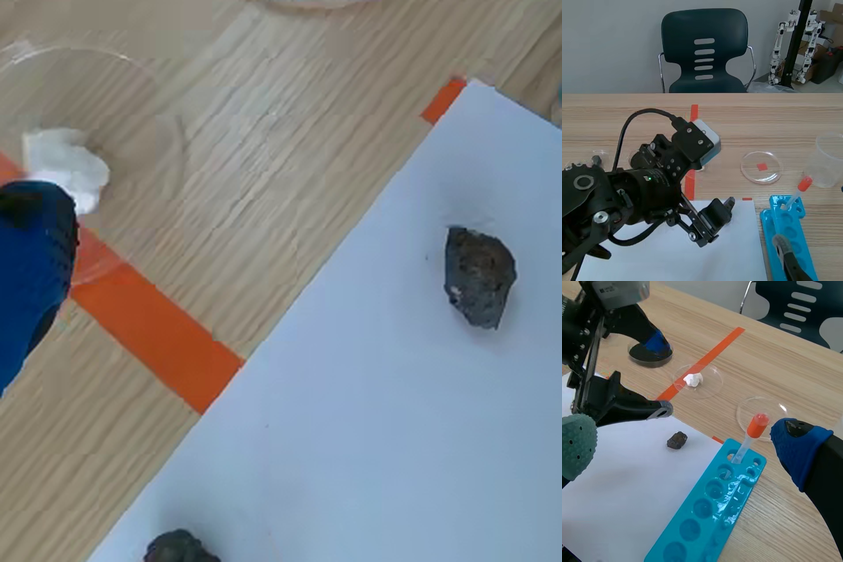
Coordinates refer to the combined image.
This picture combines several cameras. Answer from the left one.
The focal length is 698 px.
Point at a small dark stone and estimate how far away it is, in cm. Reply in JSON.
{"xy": [476, 276], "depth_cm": 18.7}
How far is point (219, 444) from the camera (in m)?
0.203
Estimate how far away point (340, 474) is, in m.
0.196
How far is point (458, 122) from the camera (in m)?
0.224
